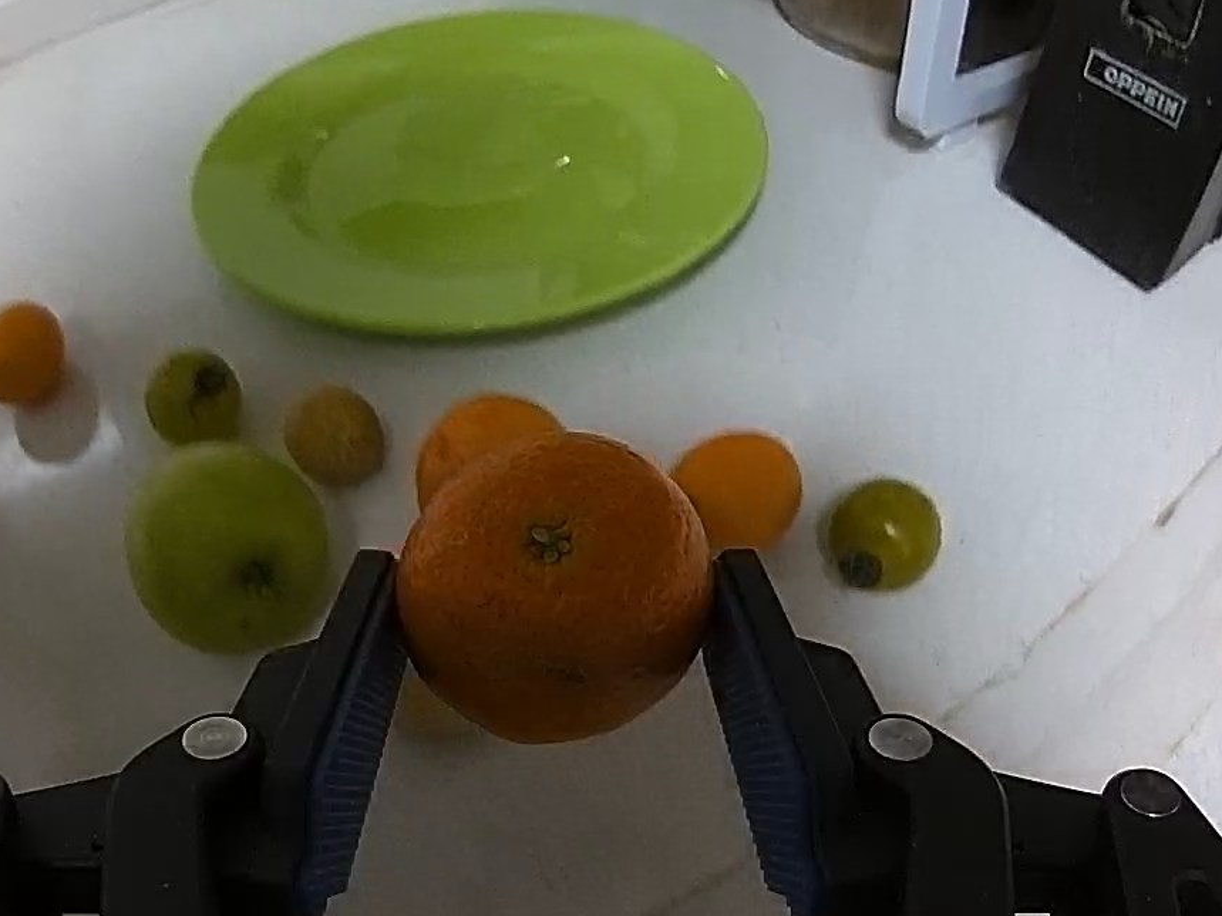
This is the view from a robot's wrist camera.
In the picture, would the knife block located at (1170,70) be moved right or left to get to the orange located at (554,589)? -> left
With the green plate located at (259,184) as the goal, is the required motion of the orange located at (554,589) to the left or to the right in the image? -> left
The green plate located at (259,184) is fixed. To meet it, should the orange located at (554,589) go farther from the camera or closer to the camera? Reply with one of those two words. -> farther
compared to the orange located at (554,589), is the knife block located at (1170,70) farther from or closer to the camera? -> farther
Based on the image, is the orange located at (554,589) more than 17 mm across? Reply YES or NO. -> YES
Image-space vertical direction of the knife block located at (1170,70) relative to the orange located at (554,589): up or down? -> up
